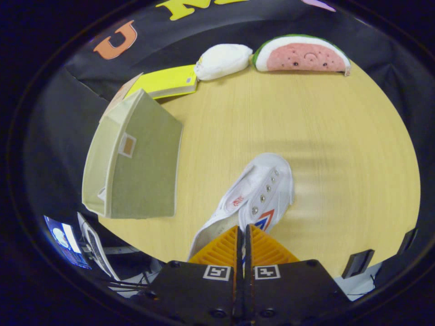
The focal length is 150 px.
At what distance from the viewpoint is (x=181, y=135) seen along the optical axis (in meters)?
0.364

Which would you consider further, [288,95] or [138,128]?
[288,95]

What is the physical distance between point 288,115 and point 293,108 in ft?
0.087

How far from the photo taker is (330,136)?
219mm

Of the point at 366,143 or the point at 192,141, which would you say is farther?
the point at 192,141

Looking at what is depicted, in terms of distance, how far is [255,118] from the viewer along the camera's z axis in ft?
0.985

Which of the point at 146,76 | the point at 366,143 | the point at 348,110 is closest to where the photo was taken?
the point at 366,143

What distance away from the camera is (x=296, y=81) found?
11.51 inches

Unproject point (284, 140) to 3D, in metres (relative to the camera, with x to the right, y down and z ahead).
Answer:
(0.128, -0.052, 0.258)

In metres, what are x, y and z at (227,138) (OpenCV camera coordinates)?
(0.021, -0.061, 0.309)

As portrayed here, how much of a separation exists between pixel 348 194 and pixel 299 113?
0.215 metres

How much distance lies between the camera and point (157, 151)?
28.3cm

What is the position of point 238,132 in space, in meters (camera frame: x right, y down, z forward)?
(0.043, -0.075, 0.304)

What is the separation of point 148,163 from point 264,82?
367 millimetres

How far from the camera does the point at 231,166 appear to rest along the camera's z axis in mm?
282

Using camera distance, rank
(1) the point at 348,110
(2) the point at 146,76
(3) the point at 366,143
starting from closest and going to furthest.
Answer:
(3) the point at 366,143 < (1) the point at 348,110 < (2) the point at 146,76

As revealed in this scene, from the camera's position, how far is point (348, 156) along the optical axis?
0.633 feet

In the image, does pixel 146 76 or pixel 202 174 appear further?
pixel 146 76

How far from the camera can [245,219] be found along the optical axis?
0.463 feet

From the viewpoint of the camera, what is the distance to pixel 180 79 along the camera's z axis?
40.2cm

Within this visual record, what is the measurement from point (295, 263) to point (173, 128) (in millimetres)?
358

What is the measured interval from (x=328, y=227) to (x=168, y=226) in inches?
13.16

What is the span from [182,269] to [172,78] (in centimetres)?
55.9
